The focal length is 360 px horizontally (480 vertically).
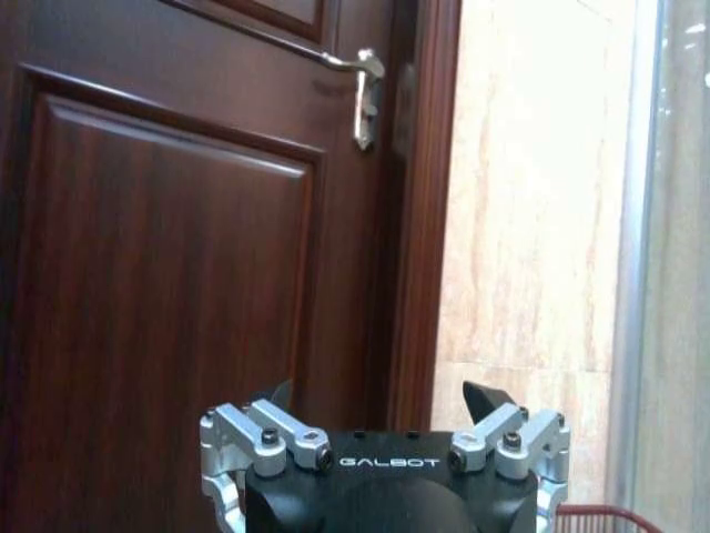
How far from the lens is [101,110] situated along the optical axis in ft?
1.772

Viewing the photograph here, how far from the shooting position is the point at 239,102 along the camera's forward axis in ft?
2.000

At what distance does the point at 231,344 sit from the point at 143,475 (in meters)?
0.197

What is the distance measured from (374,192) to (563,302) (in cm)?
42.5

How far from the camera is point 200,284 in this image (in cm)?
59.0

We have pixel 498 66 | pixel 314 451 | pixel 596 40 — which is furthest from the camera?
pixel 596 40

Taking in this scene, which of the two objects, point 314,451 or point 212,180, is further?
point 212,180

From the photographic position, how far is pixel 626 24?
826 millimetres

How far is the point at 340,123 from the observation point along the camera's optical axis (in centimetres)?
67.5

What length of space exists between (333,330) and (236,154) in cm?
28.5

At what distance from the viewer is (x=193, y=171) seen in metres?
0.588

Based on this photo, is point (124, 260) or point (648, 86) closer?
point (124, 260)

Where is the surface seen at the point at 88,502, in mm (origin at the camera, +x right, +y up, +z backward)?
(-408, -259, -537)

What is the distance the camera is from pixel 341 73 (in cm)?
67.5

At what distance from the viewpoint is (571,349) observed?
75.4 centimetres

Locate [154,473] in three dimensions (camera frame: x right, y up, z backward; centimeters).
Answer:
(-32.7, -24.0, -56.9)

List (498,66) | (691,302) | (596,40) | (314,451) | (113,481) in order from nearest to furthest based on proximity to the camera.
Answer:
(314,451) → (113,481) → (498,66) → (596,40) → (691,302)

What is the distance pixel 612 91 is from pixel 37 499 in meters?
1.192

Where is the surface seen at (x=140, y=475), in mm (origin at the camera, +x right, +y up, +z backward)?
(-345, -240, -562)

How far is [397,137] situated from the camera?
666 millimetres

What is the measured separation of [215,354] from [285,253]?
0.563 ft

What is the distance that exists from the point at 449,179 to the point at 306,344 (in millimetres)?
334

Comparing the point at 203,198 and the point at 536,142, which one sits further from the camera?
the point at 536,142
